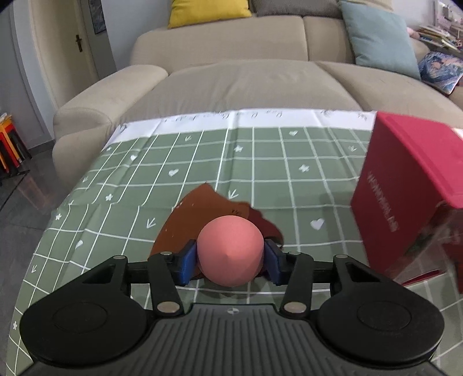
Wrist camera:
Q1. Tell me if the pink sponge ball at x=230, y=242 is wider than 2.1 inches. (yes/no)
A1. No

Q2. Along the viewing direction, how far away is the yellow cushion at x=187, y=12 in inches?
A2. Approx. 31.3 inches

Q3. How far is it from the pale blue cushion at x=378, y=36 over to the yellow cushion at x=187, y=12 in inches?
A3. Approx. 38.1 inches

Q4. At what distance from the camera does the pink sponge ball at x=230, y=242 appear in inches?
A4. Approx. 4.8 inches

